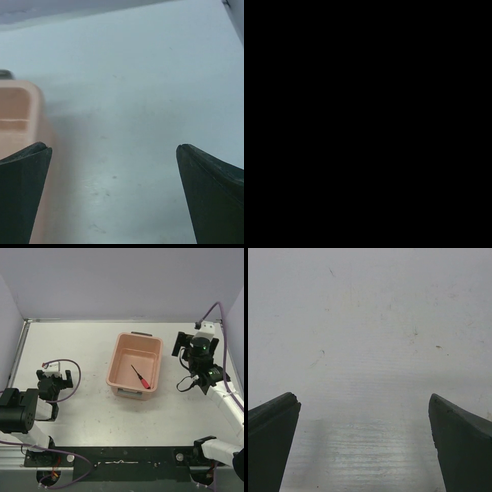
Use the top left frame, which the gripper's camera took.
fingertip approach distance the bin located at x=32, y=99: 0.11 m.
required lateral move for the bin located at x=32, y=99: Left.
